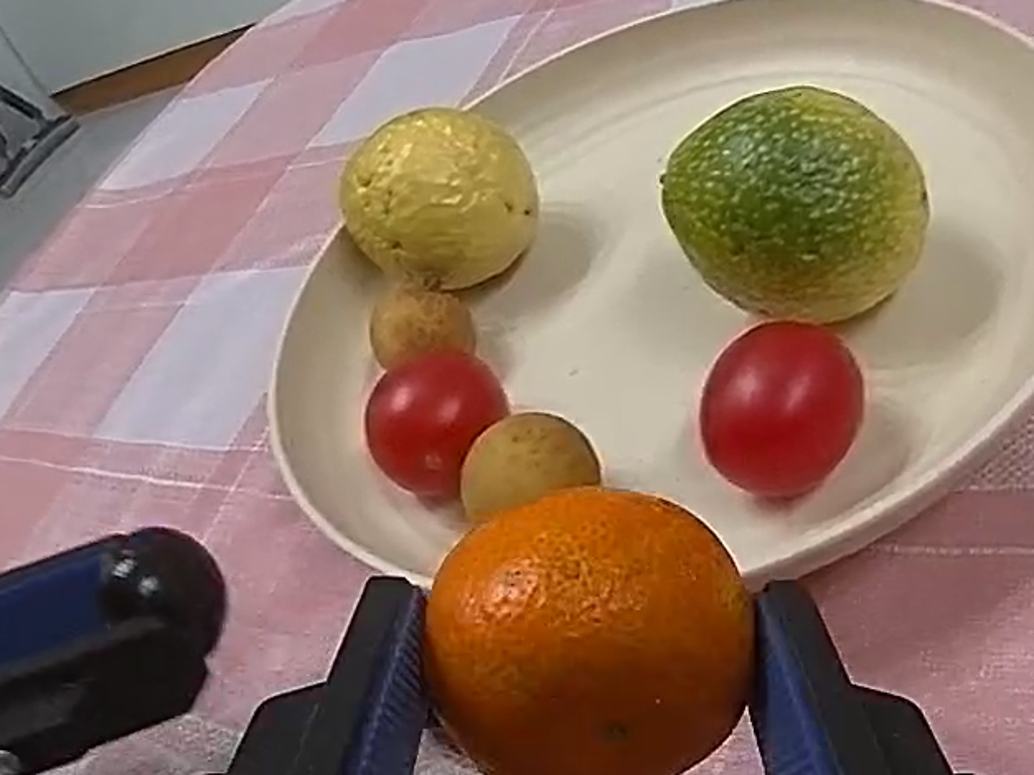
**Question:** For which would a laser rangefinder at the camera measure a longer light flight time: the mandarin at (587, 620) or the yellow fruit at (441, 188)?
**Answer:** the yellow fruit

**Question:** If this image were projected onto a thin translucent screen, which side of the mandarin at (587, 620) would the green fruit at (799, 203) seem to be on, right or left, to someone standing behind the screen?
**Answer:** left

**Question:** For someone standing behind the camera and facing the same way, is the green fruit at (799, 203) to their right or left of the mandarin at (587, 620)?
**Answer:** right

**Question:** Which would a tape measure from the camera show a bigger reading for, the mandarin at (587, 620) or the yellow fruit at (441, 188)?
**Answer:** the yellow fruit

